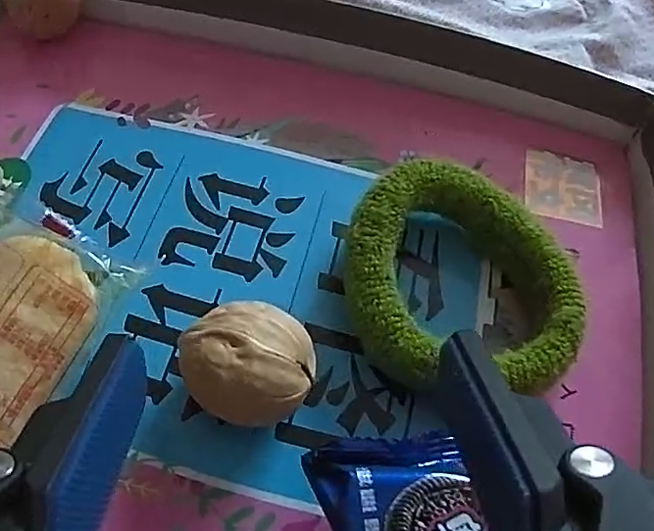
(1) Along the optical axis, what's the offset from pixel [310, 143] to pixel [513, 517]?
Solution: Around -5.5 inches, I think.
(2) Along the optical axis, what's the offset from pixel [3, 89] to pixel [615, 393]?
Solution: Around -1.5 inches, I think.
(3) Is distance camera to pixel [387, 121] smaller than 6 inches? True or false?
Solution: false
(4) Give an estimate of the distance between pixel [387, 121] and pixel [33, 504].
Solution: The distance is about 7.4 inches.
